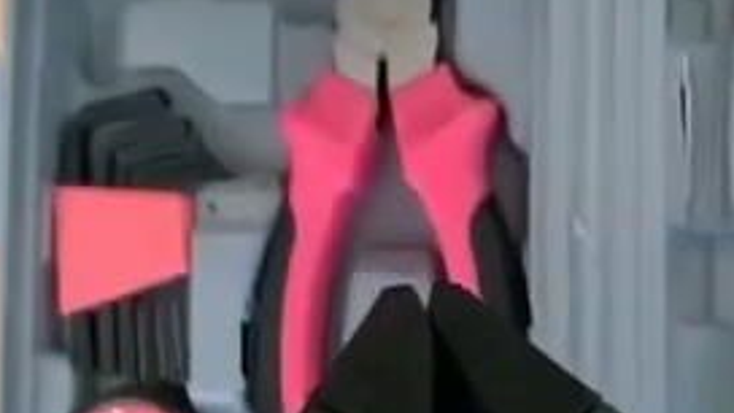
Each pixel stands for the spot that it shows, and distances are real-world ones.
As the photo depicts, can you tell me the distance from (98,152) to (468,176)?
0.08m

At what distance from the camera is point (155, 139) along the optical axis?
0.625 ft

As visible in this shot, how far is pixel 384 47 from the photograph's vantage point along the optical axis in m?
0.18

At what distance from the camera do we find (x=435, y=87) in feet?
0.57

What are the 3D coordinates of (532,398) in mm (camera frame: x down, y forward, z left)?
(17, 77, -15)

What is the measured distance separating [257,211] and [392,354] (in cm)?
10.0

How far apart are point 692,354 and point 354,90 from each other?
3.35 inches

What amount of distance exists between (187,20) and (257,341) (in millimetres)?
73

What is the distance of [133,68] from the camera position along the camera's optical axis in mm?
196

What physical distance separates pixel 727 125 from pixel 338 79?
0.08 meters

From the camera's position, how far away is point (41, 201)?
19.3 centimetres

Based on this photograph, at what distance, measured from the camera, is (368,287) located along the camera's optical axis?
0.18m

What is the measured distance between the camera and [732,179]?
169 millimetres

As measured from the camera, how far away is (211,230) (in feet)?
0.60

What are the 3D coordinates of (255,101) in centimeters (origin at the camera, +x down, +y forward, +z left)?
(-2.3, 18.8, 2.4)

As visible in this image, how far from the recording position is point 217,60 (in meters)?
0.19

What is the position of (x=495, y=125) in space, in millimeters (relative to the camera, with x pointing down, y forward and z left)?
(-16, 171, -25)

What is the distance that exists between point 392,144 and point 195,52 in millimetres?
50
